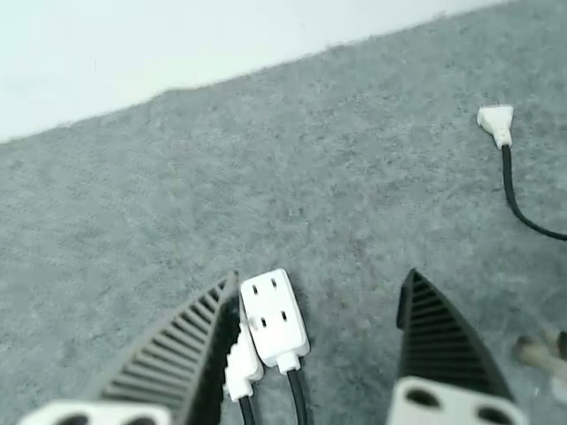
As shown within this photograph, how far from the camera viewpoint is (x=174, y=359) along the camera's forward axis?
8.8cm

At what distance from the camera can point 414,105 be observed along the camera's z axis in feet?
1.142

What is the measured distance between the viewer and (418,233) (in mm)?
262

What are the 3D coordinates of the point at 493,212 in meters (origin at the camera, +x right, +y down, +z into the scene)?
(0.137, -0.001, 0.260)

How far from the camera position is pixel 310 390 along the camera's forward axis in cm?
21.2

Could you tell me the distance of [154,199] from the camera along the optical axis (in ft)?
1.108

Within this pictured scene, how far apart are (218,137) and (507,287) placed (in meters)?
0.266

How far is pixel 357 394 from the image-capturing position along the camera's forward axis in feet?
0.677

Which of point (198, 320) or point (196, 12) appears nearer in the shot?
point (198, 320)

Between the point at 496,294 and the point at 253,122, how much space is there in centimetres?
25.2

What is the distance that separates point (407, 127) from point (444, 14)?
18.9cm

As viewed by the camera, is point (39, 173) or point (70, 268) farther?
point (39, 173)

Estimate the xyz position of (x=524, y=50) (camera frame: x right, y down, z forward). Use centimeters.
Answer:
(22.4, -15.1, 36.9)

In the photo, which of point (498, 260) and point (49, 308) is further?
point (49, 308)

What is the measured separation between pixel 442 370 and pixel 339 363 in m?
0.145

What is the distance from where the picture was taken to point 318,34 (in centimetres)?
42.7

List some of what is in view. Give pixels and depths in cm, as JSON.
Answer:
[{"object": "white outlet socket", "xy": [275, 319], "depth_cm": 22.2}]

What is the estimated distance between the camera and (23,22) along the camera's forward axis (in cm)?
37.7
